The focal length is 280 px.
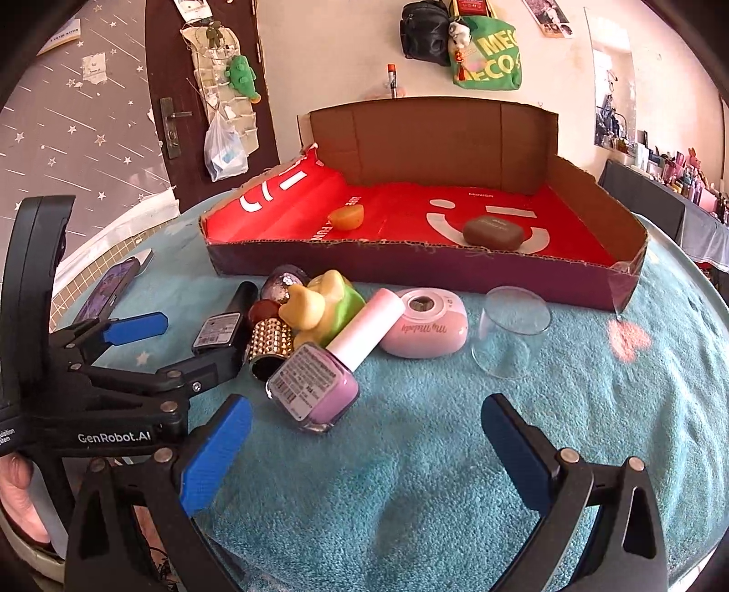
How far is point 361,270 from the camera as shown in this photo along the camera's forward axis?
0.193m

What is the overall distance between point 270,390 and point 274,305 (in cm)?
6.1

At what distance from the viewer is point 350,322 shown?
5.31 inches

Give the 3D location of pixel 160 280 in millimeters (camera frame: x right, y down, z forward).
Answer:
(-245, -42, 266)

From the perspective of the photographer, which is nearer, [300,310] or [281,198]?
[300,310]

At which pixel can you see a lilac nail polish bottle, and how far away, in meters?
(328, 364), 0.120 meters

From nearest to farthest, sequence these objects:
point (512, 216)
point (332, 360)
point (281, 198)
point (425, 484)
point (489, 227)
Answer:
point (425, 484)
point (332, 360)
point (489, 227)
point (512, 216)
point (281, 198)

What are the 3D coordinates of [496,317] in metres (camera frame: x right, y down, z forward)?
(0.062, 0.001, 0.122)

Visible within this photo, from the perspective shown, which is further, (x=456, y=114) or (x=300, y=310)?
(x=456, y=114)

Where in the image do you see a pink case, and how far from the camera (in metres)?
(426, 328), 0.137 metres

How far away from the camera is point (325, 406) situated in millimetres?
112

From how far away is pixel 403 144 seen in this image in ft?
1.116

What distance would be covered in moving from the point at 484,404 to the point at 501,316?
4.4 cm

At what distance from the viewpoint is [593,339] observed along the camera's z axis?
0.449ft

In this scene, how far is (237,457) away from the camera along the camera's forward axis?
0.366ft

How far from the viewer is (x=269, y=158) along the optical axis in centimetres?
128.6

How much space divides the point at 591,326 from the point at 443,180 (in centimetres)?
29.9

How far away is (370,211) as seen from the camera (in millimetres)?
307

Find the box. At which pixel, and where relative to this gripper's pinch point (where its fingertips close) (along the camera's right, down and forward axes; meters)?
(428,269), offset (0.040, -0.067, 0.047)

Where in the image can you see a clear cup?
[510,332]

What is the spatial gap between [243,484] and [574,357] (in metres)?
0.189
